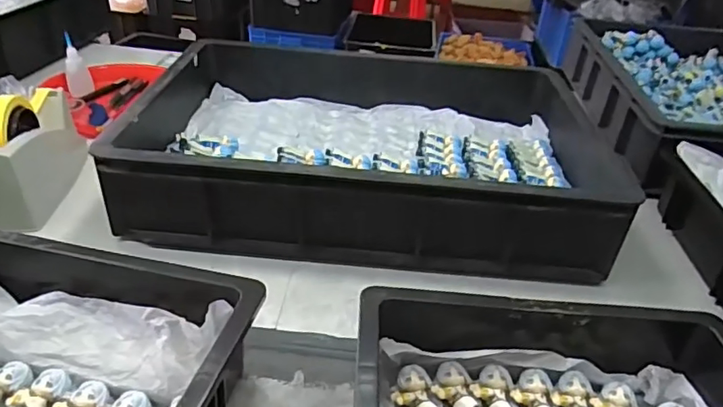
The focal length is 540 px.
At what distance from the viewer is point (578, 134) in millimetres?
689

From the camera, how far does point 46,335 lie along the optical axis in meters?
0.444

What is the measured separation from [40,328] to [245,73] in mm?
538

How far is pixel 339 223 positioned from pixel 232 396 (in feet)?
0.724

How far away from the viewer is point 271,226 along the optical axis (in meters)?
0.604

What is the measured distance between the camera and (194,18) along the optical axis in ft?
7.678

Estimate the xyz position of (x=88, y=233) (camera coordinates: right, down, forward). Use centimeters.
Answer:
(-30.8, 3.4, 60.9)

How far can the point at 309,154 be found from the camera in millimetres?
708

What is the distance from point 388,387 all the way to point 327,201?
0.216 metres

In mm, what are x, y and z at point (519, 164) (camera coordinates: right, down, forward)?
(213, -52, 730)

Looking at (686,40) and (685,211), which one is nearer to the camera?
(685,211)

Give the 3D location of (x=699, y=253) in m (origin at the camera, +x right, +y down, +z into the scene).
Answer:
(0.411, 0.062, 0.657)

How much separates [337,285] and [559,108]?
0.408m

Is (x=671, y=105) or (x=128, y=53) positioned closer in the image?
(x=671, y=105)

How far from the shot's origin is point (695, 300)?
590mm

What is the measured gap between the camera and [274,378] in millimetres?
475

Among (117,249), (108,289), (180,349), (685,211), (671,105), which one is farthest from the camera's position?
(671,105)

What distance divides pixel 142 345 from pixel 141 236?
0.661ft

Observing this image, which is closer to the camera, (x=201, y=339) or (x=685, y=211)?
(x=201, y=339)

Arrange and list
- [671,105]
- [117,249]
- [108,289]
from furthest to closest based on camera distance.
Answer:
[671,105] → [117,249] → [108,289]

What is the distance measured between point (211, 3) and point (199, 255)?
1.940 m

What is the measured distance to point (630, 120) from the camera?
83.1cm

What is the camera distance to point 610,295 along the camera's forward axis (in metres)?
0.604
